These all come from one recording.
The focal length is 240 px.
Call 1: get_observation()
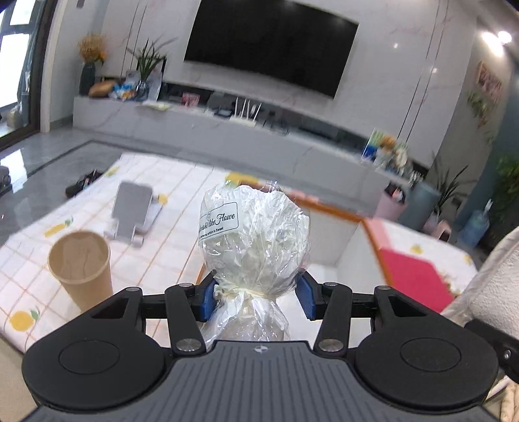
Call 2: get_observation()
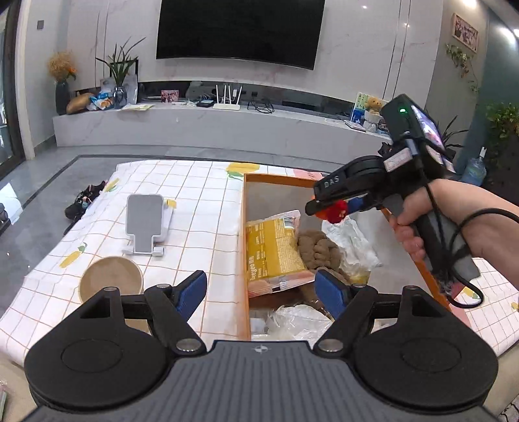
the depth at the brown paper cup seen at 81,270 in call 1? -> about 227 mm
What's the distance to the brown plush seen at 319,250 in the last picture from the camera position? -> about 299 mm
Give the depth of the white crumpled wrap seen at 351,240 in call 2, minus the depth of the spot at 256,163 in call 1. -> -1370 mm
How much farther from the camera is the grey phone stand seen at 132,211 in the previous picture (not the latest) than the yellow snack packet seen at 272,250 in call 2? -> 58 mm
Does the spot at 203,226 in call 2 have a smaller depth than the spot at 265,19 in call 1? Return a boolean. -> true
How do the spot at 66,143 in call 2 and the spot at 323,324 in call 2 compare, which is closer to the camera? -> the spot at 323,324 in call 2
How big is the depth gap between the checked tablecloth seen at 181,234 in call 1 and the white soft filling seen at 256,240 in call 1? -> about 272 mm
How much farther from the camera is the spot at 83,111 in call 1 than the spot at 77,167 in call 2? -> 261 mm
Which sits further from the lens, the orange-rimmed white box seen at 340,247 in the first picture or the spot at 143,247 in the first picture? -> the orange-rimmed white box seen at 340,247 in the first picture
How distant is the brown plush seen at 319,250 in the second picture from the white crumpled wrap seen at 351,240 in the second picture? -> about 109 mm
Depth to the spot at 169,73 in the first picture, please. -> about 1636 mm
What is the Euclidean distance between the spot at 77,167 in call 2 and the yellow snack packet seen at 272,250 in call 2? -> about 1705 mm
